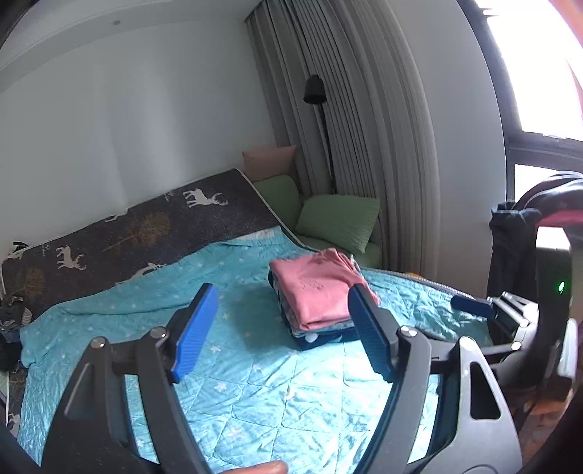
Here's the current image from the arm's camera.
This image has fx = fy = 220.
Question: Is the camera closer to the black floor lamp seen at x=315, y=91 than to point x=269, y=293?
Answer: No

Question: Is the camera closer to the turquoise bedspread seen at x=254, y=393 than to point x=132, y=97?
Answer: Yes

Question: Is the camera closer to the pink pillow seen at x=269, y=160 than to point x=278, y=397?
Answer: No

Question: Is the camera closer to point x=302, y=271 than to point x=237, y=366?
Answer: No

Question: Is the camera closer to point x=295, y=100 than to point x=355, y=216?
Answer: No

Question: Measure point x=302, y=271 to the black floor lamp seen at x=315, y=91, straight line. Answer in centimeters. Number only.
Answer: 89.8

